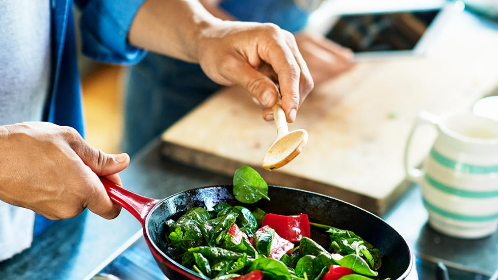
**Please report the distance between the lens and the ceramic pitcher at [467, 174]. Measure in m. Tell me briefly.**
Close to 1.20 meters.

**Find the distance between the point at [63, 199] and the camera. Measure in m. Answer in a sentence.**
I'd say 0.99 meters.

**Does the point at [328, 147] or the point at [477, 187] sit farther from the camera? Answer in a sentence.**
It's the point at [328, 147].

**how far is it the point at [477, 187] to the ceramic pitcher at [467, 174]
Measure in m. Tell me briefly.**
About 0.02 meters.

**how far away is the point at [210, 37] from the camera in this shot
Measure in m. Tell me briefly.**
Looks like 1.18 meters.

**Between the point at [210, 37] and the point at [63, 199], what's the distance (m)? Answer in a sentence.**
My estimate is 0.31 meters.

